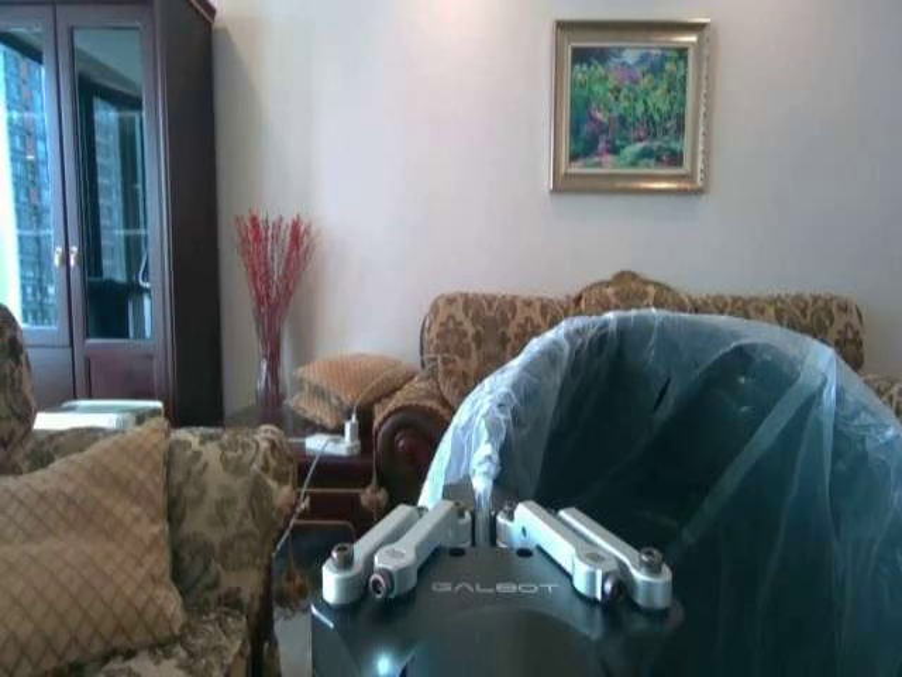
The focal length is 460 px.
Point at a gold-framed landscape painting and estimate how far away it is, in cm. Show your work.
Pixel: (630, 105)
Edge pixels: (553, 104), (707, 107)
Apparent size = √((707 − 553)² + (107 − 104)²) = 154 px
Physical size ≈ 81.1 cm
Distance from the camera = focal length × physical size ÷ apparent size = 460 × 81.1 ÷ 154 = 242.2 cm
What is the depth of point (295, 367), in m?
2.52
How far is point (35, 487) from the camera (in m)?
0.95
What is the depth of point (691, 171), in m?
2.43
